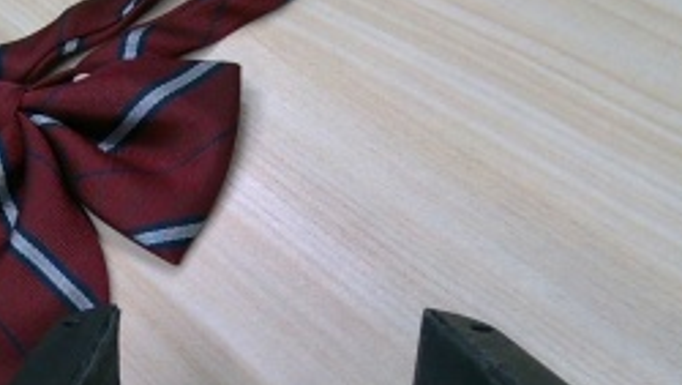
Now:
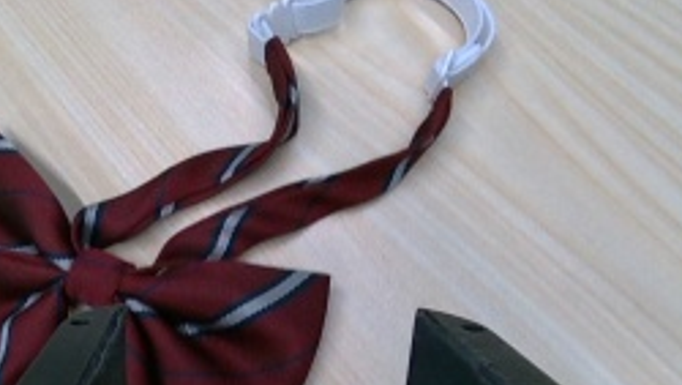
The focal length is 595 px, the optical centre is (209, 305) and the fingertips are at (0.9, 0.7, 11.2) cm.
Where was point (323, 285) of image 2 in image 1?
[233, 72]
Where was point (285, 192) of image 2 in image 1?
[186, 8]
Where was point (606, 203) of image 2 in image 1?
out of view
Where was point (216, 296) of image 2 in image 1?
[121, 92]
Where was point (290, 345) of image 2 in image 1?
[204, 128]
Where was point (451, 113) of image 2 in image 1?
out of view
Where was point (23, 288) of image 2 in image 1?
out of view
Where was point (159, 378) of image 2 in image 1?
[71, 184]
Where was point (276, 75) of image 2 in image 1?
out of view
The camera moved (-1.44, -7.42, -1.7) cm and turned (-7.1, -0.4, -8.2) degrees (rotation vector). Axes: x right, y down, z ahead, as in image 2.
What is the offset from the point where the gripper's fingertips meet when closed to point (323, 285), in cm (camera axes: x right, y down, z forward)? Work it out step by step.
In image 1: (233, 72)
Lens distortion: small
Without the rotation = (233, 72) rotated by (7.1, 0.4, 8.2) degrees = (279, -11)
Parallax in y = -11 - 285 = -296 px
Pixels from centre = -11 - 305 = -316 px
Depth = (focal length · move down - pixels from centre · move ahead) / parallax = (595 · (-7.42) - (-316) · (-1.7)) / (-296) = (-4414.9 - 537.2) / (-296) = -4952.1 / (-296) = 16.7 cm
Right of the camera = (x - centre x) · depth / focal length = (323 - 209) · 16.7 / 595 = 3.2 cm
Down from the camera = (y - centre y) · depth / focal length = (285 - 305) · 16.7 / 595 = -0.6 cm
Offset = (right, down, depth) - fingertips = (3.2, -0.6, 16.7) - (0.9, 0.7, 11.2) = (2.3, -1.3, 5.5) cm
Would closing now pinch that exact spot? no
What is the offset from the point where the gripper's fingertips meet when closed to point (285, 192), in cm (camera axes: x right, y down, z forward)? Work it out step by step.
In image 1: (186, 8)
Lens distortion: small
Without the rotation = (186, 8) rotated by (7.1, 0.4, 8.2) degrees = (240, -90)
Parallax in y = -90 - 192 = -282 px
Pixels from centre = -90 - 305 = -395 px
Depth = (focal length · move down - pixels from centre · move ahead) / parallax = (595 · (-7.42) - (-395) · (-1.7)) / (-282) = (-4414.9 - 671.5) / (-282) = -5086.4 / (-282) = 18.0 cm
Right of the camera = (x - centre x) · depth / focal length = (285 - 209) · 18.0 / 595 = 2.3 cm
Down from the camera = (y - centre y) · depth / focal length = (192 - 305) · 18.0 / 595 = -3.4 cm
Offset = (right, down, depth) - fingertips = (2.3, -3.4, 18.0) - (0.9, 0.7, 11.2) = (1.4, -4.1, 6.8) cm
Would closing now pinch that exact spot? no
